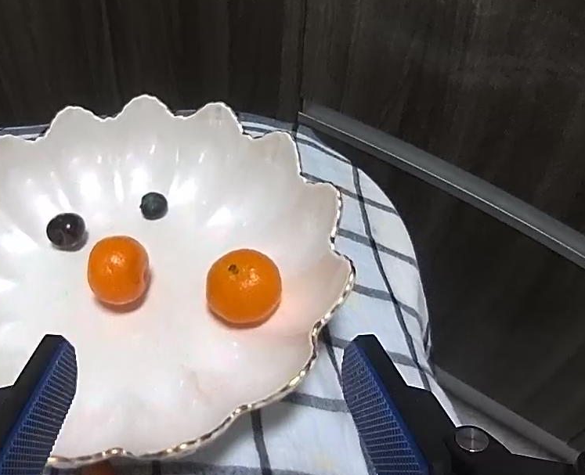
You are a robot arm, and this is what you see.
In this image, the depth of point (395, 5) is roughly 45.0 centimetres.
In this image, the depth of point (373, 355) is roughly 10.4 centimetres.
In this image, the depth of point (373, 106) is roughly 54.2 centimetres.
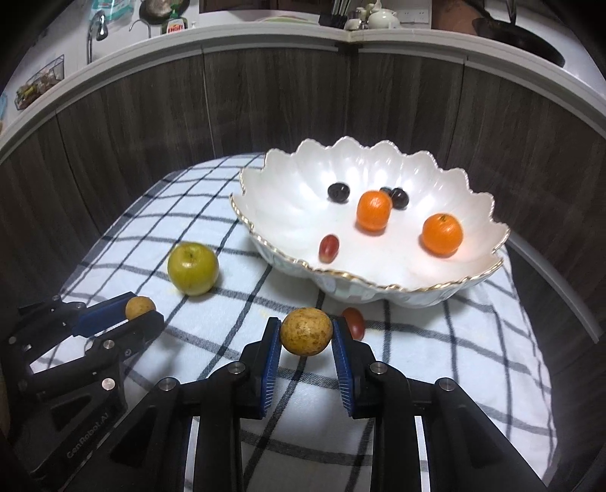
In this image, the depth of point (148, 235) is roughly 25.9 centimetres.
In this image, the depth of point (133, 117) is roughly 35.5 centimetres.
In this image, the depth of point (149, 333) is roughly 11.5 centimetres.
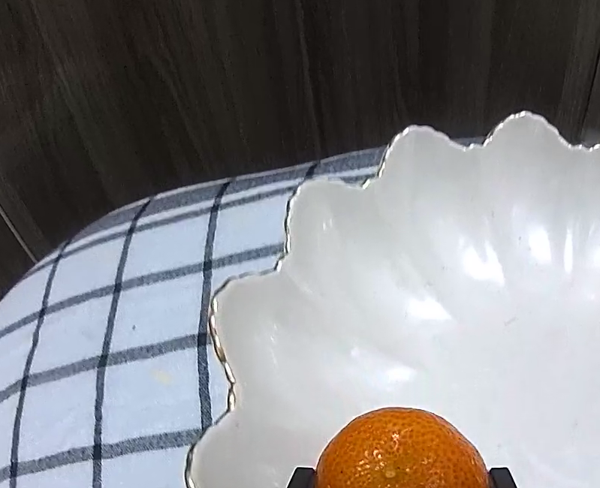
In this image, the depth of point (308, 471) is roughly 10.4 centimetres.
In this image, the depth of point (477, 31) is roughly 44.4 centimetres.
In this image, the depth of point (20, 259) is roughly 42.0 centimetres.
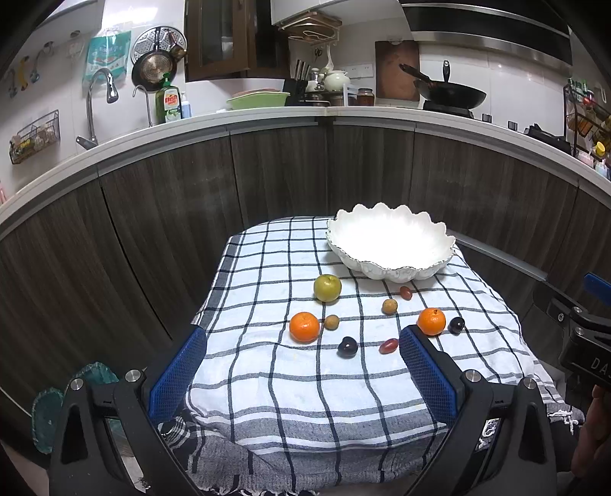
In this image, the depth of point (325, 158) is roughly 96.0 centimetres.
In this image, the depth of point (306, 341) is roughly 31.6 centimetres.
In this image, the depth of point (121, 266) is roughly 50.0 centimetres.
